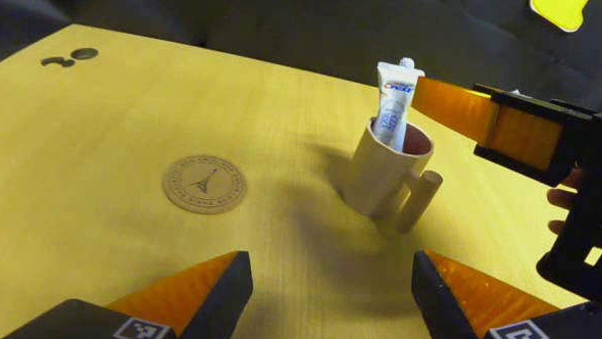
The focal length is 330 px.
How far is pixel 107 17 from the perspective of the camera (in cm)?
49.7

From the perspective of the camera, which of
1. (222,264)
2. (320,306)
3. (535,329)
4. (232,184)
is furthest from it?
(232,184)

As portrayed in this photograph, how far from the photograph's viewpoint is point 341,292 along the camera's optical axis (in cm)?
26.5

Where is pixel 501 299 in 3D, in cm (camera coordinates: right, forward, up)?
(7.2, 9.9, -6.1)

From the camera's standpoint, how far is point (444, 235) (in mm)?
336

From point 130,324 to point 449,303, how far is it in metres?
0.110

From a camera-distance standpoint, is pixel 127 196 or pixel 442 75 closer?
pixel 127 196

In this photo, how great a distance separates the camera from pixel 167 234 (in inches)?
10.67

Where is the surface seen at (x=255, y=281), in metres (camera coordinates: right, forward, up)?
(-0.039, 0.258, -0.107)

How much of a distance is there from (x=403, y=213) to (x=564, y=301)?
25.0cm

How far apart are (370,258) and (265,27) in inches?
18.40

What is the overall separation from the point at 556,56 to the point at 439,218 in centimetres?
53.9

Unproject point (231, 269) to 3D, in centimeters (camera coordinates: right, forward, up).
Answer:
(-3.3, 14.4, -5.3)

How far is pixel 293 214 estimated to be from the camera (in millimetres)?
326

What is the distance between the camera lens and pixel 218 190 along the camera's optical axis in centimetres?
32.9

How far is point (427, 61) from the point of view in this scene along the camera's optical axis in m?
0.560

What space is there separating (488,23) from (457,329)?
0.614m

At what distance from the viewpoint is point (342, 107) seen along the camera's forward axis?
20.75 inches

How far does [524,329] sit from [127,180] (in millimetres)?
337

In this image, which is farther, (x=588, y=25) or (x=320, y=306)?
(x=588, y=25)

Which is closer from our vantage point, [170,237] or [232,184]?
[170,237]

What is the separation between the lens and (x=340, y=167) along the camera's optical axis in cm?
40.0

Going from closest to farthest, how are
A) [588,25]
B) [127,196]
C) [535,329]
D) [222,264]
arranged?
[535,329]
[222,264]
[127,196]
[588,25]
